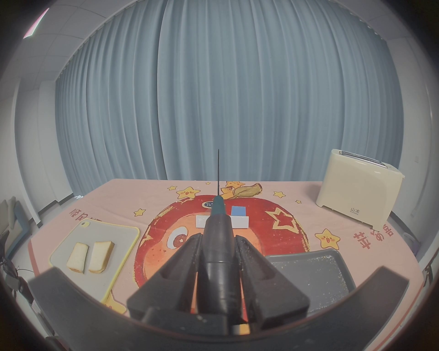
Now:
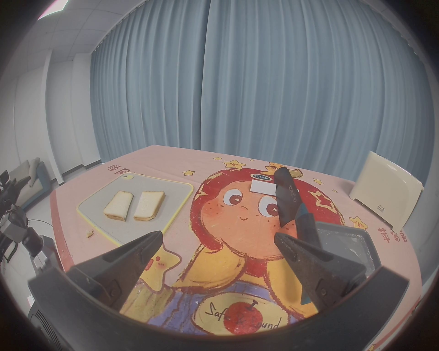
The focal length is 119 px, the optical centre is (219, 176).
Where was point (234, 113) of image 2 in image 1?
[193, 131]
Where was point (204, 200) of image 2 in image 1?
[148, 246]
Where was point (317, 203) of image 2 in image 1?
[275, 226]
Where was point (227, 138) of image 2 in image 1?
[190, 157]
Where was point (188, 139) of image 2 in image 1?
[152, 162]
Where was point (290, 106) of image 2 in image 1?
[247, 115]
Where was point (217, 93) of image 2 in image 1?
[173, 113]
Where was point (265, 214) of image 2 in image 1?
hidden
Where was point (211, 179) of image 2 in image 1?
[159, 218]
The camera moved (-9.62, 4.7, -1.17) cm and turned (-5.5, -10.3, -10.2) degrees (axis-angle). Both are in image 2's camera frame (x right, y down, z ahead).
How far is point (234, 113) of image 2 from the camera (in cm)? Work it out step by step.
In image 1: (193, 131)
Lens distortion: too large to triangulate
Estimated depth ~ 90.4 cm
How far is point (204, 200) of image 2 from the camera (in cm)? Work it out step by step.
In image 1: (148, 246)
Lens distortion: too large to triangulate
Estimated depth ~ 24.8 cm
